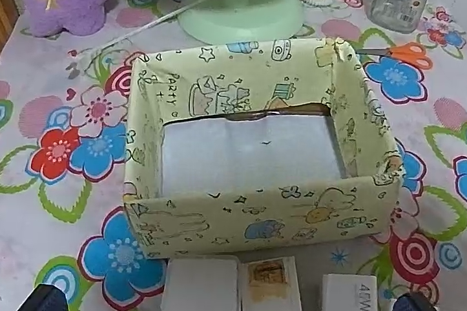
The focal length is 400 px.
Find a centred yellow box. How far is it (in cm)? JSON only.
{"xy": [281, 75], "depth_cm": 36.1}
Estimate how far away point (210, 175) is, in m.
0.370
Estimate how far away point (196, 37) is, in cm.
49.6
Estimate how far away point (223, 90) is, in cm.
36.5
